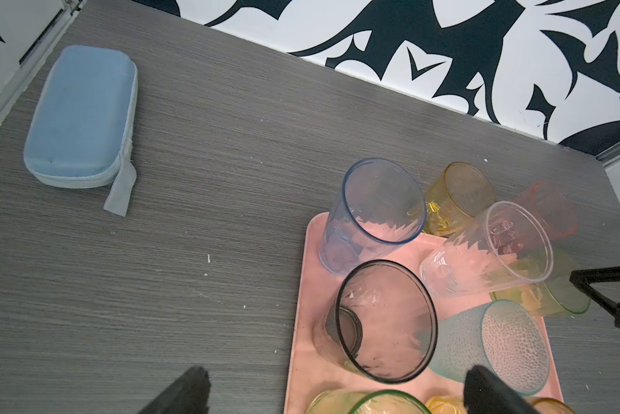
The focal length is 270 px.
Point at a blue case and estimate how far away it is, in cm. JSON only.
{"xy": [78, 147], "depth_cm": 27.9}
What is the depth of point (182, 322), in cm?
28.1
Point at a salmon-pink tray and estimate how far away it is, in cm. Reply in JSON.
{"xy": [315, 376], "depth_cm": 29.8}
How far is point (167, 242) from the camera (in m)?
0.306
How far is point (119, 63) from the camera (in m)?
0.329
